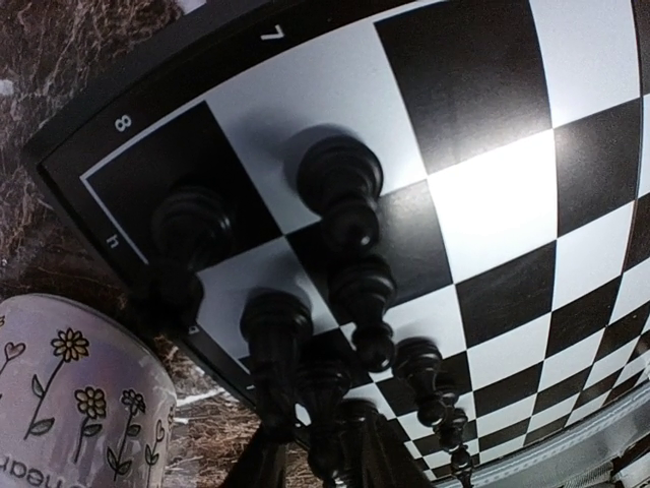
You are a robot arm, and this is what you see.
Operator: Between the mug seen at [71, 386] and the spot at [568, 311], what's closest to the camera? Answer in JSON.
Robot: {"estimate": "mug seen at [71, 386]"}
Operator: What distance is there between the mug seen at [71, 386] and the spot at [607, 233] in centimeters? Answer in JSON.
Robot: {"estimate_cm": 16.0}
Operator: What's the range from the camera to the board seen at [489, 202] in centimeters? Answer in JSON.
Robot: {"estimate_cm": 7.0}
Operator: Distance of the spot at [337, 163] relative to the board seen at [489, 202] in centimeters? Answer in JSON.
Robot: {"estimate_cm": 3.7}
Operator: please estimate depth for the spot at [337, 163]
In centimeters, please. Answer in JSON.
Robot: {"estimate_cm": 5.7}
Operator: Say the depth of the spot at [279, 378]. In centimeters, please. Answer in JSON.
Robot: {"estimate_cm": 6.6}
